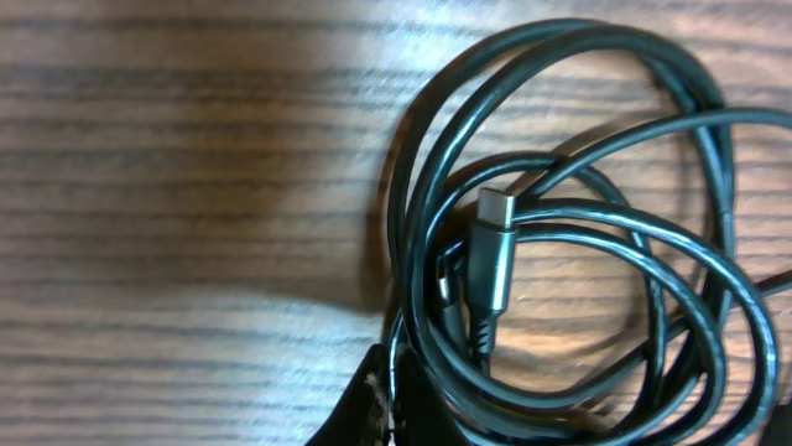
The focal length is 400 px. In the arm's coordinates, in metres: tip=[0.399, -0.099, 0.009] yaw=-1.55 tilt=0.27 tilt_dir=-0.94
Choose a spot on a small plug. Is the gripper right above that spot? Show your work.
Small plug: at (493, 237)
Going straight down, the gripper lands at: (379, 327)
Error right in the image ≈ 0.024 m
Error up in the image ≈ 0.030 m
Image right, in the arm's axes = (cos(yaw), sin(yaw)) = (cos(-1.55), sin(-1.55)) = (0.021, -1.000)
Image up, in the arm's axes = (-sin(yaw), cos(yaw)) = (1.000, 0.021)
Move = error right * image right + error up * image up = 0.024 * (0.021, -1.000) + 0.030 * (1.000, 0.021) = (0.031, -0.023) m
Target = tip + move = (0.399, -0.099) + (0.031, -0.023) = (0.430, -0.122) m
Length of the move = sqrt(0.031^2 + (-0.023)^2) = 0.039 m
Lined up (within 0.02 m)? 0.039 >= 0.02, so no
